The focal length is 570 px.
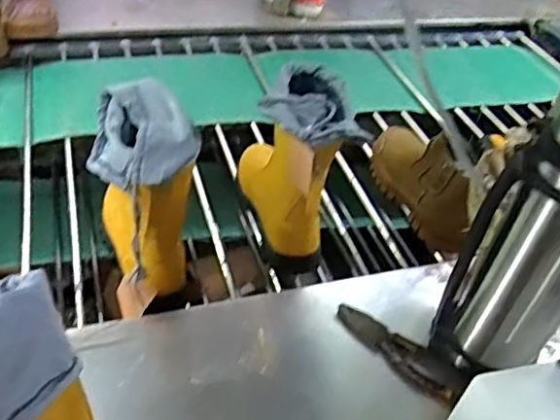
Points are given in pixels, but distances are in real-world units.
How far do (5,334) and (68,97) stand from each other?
977mm

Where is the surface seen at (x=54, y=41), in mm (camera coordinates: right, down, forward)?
(-545, -409, 1389)

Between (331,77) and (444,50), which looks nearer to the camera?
(331,77)

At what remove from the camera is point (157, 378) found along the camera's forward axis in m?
0.687

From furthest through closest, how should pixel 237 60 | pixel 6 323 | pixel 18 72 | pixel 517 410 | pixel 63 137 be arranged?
pixel 237 60, pixel 18 72, pixel 63 137, pixel 517 410, pixel 6 323

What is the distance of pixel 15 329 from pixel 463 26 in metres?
1.694

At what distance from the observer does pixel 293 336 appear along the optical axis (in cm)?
77.2

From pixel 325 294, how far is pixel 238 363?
0.561 feet

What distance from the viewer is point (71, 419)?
0.415 meters

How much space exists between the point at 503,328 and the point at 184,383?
1.271 ft

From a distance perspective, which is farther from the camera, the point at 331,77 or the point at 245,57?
the point at 245,57

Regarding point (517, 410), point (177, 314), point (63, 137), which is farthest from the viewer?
point (63, 137)

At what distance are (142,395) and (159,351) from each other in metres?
0.071

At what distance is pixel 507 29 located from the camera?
1803 millimetres

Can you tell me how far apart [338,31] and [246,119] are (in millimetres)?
518

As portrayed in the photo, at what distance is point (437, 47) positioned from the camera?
1.698 meters

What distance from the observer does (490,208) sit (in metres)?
0.610

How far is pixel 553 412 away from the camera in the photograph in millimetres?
553

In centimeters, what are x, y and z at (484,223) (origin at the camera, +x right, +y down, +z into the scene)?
(22.5, 1.4, 62.9)

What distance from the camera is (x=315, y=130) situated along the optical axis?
69.2 cm

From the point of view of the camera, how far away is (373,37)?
162.6 centimetres

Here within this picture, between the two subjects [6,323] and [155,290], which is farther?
[155,290]

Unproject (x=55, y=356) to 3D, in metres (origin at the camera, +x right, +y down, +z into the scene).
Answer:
(-0.158, 0.103, 0.404)
